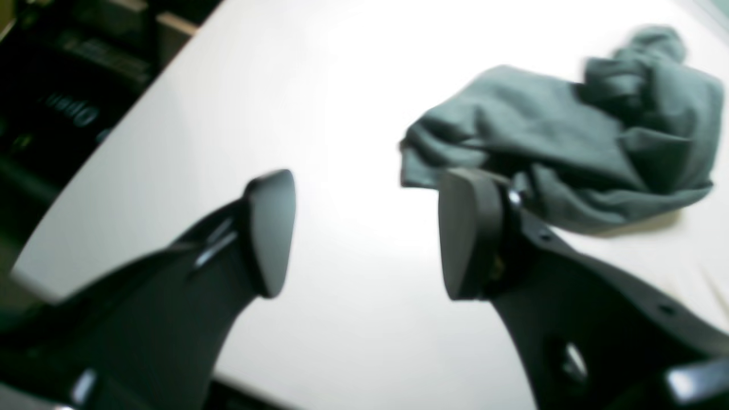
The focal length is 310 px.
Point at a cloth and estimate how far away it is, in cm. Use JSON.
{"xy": [601, 144], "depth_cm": 27.8}
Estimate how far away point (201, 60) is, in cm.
29.4
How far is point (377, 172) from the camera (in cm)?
27.9
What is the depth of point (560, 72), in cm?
34.5
